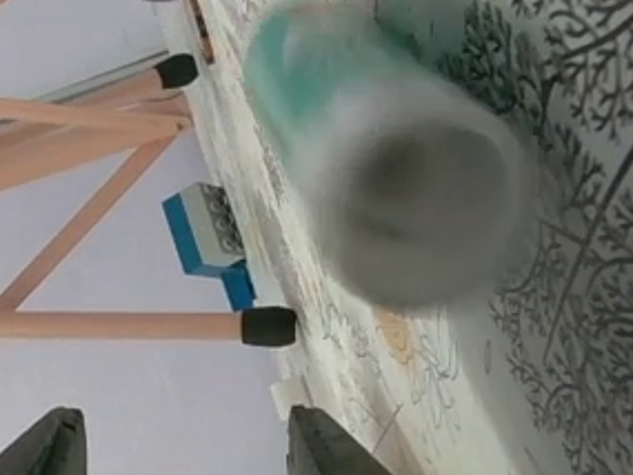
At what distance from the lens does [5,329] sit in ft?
1.471

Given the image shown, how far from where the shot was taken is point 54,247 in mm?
475

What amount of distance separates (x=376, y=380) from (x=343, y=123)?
0.164 meters

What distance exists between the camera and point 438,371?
177 millimetres

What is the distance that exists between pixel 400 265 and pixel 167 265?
3.129 ft

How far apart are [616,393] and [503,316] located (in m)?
0.030

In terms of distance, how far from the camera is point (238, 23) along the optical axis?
11.95 inches

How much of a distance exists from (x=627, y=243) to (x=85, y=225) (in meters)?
0.421

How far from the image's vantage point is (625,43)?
75 millimetres

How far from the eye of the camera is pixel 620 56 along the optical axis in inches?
3.01

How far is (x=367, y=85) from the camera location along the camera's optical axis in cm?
10.2

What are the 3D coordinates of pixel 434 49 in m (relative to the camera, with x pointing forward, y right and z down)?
(0.120, 0.014, -0.022)

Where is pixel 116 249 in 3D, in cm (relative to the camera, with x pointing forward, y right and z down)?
(104.4, -22.2, 1.4)

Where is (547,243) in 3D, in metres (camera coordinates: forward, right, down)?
(0.104, 0.023, 0.001)

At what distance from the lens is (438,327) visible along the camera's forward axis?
0.165 meters

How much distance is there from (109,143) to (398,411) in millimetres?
279

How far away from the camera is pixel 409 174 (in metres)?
0.100

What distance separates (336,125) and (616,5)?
33mm
